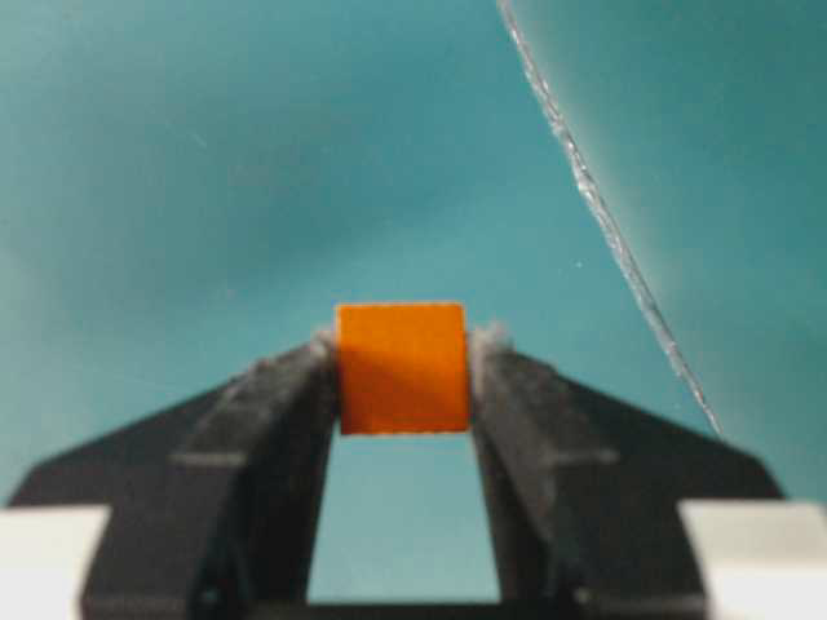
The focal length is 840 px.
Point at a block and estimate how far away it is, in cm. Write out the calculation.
Location: (402, 367)
Edges: (401, 303), (403, 432)
Size in pixels = sqrt((403 - 401)^2 + (432 - 303)^2) = 129 px
Real size: about 2.3 cm
Depth = focal length * real size / size in pixels = 840 * 2.3 / 129 = 15.0 cm
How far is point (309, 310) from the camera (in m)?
0.29
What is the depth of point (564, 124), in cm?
30.8
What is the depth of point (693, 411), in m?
0.30
